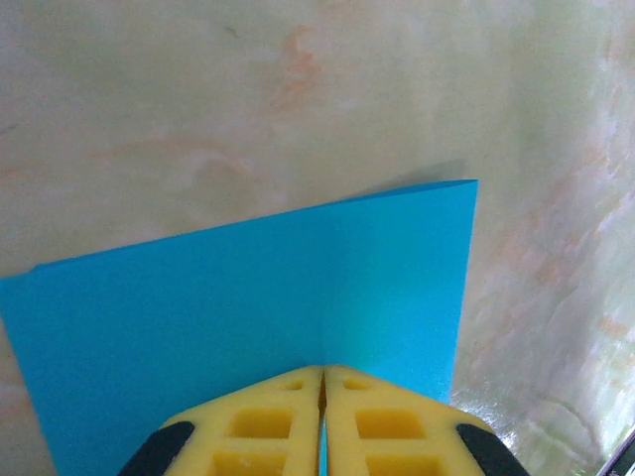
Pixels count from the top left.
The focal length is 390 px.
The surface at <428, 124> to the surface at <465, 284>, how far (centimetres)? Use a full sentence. Measured point to point, the surface at <428, 124> and the surface at <465, 284> are 5.4 centimeters apart.
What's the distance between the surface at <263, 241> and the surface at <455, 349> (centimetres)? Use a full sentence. The real-world distance between the surface at <263, 241> and the surface at <455, 349> is approximately 8.7 centimeters.
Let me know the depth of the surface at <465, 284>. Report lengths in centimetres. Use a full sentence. The camera depth at the surface at <465, 284> is 12.2 centimeters.
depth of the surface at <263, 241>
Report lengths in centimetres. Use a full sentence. The distance from the camera to the surface at <263, 241> comes out to 7.3 centimeters.
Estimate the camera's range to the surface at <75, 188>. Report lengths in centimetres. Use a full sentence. The z-distance from the camera to the surface at <75, 188> is 5.5 centimeters.
